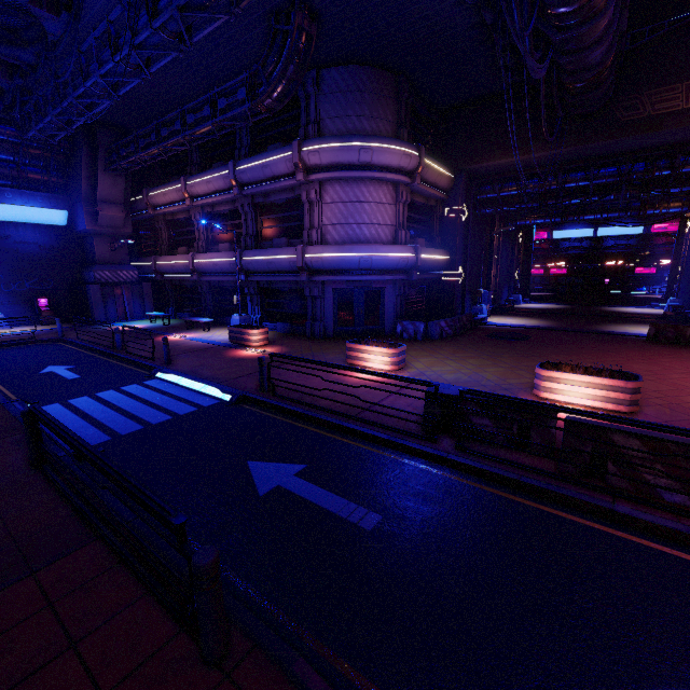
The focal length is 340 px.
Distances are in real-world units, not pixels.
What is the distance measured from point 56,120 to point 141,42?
782 cm

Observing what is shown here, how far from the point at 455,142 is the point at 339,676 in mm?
23433

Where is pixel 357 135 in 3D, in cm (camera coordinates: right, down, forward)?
(55, -925, 1523)

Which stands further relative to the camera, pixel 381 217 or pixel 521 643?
pixel 381 217

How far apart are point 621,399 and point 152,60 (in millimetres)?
21783

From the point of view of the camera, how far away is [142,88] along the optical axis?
1766 centimetres

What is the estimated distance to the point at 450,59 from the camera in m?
15.5

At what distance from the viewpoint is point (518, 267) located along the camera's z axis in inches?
1449

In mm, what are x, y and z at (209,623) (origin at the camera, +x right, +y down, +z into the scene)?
(-1166, 2401, 2973)

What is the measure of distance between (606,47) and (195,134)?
17.2 m

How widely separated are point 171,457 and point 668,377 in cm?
1444

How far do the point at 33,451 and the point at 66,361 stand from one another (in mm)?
10608

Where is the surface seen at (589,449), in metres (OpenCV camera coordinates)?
(4.05, 1.73, 5.72)

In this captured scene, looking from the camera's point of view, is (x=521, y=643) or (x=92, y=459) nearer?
(x=521, y=643)

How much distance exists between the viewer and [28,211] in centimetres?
2289

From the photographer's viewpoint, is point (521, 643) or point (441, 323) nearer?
point (521, 643)

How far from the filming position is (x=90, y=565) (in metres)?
4.15

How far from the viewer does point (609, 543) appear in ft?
15.2

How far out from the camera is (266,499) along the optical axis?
5621 millimetres

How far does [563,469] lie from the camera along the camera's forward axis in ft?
19.5

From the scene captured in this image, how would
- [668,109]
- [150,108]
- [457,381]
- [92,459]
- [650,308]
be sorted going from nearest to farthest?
[92,459] → [457,381] → [668,109] → [150,108] → [650,308]

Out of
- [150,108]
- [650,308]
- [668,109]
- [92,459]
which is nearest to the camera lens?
[92,459]

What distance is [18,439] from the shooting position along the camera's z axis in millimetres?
7375
